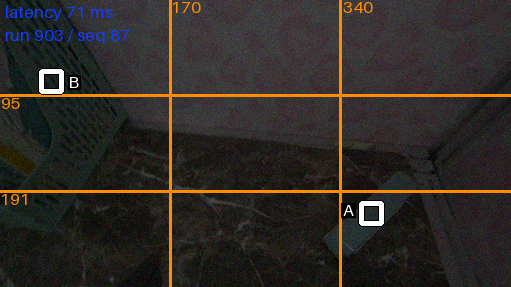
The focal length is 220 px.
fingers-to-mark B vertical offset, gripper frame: up: 12 mm
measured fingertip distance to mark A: 270 mm
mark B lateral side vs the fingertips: left
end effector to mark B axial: 284 mm
